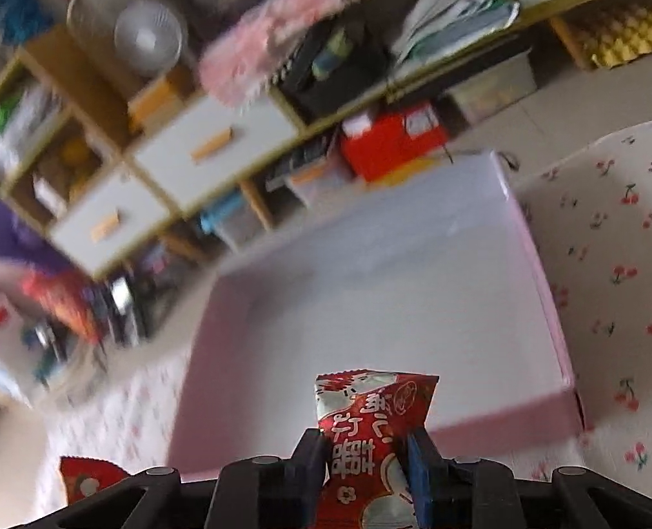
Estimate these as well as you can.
Query: Please determine how far apart the spot at pixel (204, 207) and the pink box at (505, 427) are. Give it in cm. Round it.
Result: Approx. 114 centimeters
Query: Q: distance between the spot at pixel (503, 511) and the spot at pixel (329, 193)? Give it in cm. Round it.
Result: Approx. 114 centimeters
Query: At what distance from the camera does the pink box at (505, 427) appear? Give it in cm. Round it.
Result: Approx. 19 centimeters
Query: How far off is the spot at pixel (289, 439) from whoever took this picture? Give it in cm. Round it.
Result: Approx. 30 centimeters
Query: What is the distance between the camera and the spot at pixel (329, 193)? Give it in cm. Round it.
Result: Approx. 118 centimeters
Query: What distance separates the spot at pixel (331, 124) from the spot at pixel (289, 439)? Give it in cm. Round it.
Result: Approx. 90 centimeters
Query: Please compute the straight-line distance between the spot at pixel (392, 384) and the spot at pixel (520, 136). Give it in cm. Round it.
Result: Approx. 94 centimeters
